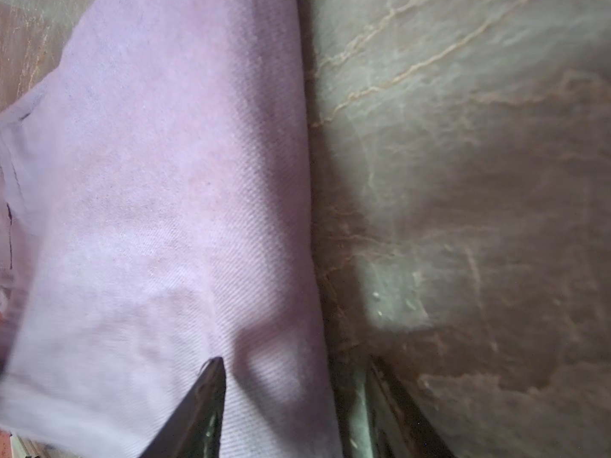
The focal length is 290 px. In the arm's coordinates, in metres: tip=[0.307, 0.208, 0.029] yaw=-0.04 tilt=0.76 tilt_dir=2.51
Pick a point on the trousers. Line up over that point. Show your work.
Trousers: pixel (153, 185)
Spot straight below the gripper: (293, 377)
Error right in the picture ≈ -0.063 m
Error up in the picture ≈ 0.060 m
Picture right, in the arm's axes = (cos(yaw), sin(yaw)) = (cos(-0.04), sin(-0.04)) = (0.999, -0.040)
Picture up, in the arm's axes = (-sin(yaw), cos(yaw)) = (0.040, 0.999)
Move = error right · picture right + error up · picture up = -0.063 · (0.999, -0.040) + 0.060 · (0.040, 0.999) = (-0.061, 0.062) m
New position = tip + move = (0.307, 0.208) + (-0.061, 0.062) = (0.246, 0.270) m
Length of the move = √((-0.061)² + 0.062²) = 0.087 m
Lined up already (within 0.02 m)? 0.087 ≥ 0.02, so no
